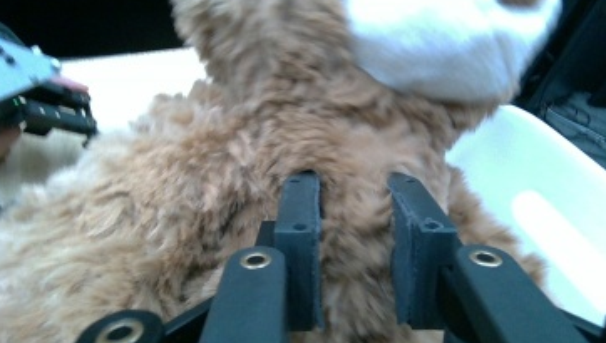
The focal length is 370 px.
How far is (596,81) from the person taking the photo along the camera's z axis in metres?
1.94

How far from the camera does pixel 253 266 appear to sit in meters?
0.07

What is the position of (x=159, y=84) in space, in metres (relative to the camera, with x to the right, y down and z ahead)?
(-0.167, -0.102, 0.434)

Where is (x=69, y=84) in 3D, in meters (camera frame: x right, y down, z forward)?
(-0.194, -0.072, 0.312)

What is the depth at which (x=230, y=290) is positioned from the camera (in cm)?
6.2

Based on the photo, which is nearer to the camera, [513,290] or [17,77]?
[513,290]

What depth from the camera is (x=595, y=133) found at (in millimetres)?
1701

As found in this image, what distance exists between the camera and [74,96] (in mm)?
311

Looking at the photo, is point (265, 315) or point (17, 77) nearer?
point (265, 315)

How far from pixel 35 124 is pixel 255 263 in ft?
1.00

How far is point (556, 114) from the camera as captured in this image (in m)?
1.80

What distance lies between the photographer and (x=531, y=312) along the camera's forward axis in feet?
0.18

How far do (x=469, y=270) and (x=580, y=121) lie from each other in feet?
7.27

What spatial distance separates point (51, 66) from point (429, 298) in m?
0.28

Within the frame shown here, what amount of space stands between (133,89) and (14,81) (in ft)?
0.63

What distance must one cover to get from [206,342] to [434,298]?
0.05 meters

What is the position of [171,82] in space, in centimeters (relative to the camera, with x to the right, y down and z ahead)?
(-15.5, -10.5, 43.8)

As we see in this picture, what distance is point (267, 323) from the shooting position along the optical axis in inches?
2.14

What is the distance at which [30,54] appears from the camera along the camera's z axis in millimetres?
244
